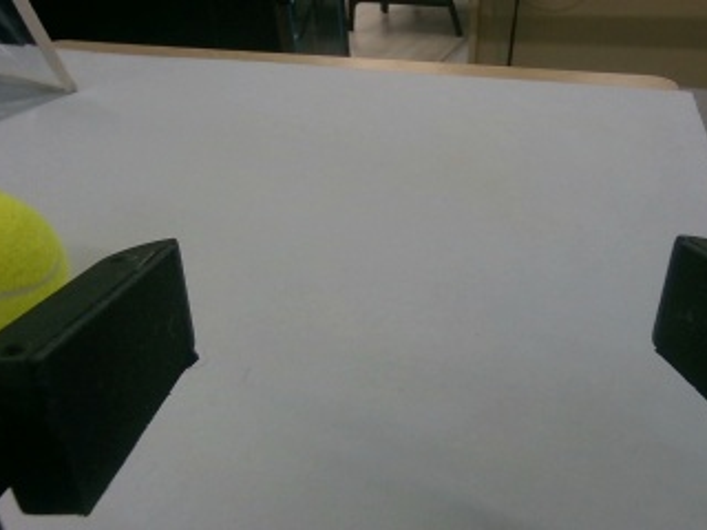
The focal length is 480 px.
Could you check if point (226,47) is closer to the camera than 640 mm? Reply YES or NO. -> NO.
How far away does point (155,358) sit from the point where this was shot (mm)? Roughly is fine. Number only. -> 79
How much distance separates the camera from point (582,23) (mm)? Roughly is fine. Number only. -> 1167
